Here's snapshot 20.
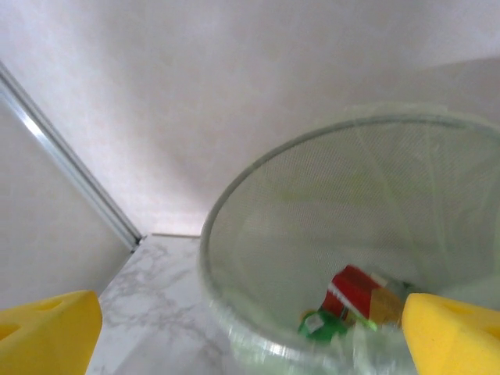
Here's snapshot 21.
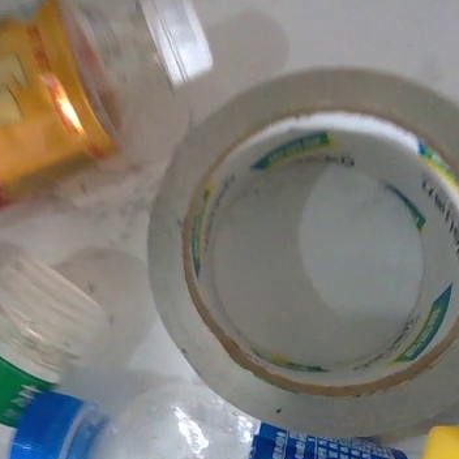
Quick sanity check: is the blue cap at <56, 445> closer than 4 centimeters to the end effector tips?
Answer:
No
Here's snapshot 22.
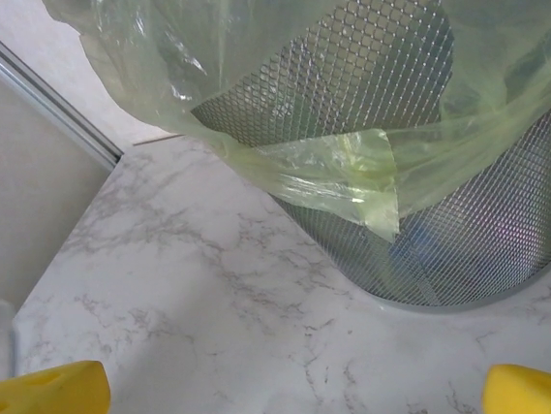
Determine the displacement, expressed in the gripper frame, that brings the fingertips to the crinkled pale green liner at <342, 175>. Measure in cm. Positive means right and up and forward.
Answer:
[+1.9, +2.8, +8.4]
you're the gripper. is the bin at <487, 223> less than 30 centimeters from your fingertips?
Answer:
Yes
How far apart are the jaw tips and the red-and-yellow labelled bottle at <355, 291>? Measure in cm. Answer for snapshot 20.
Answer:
29.8
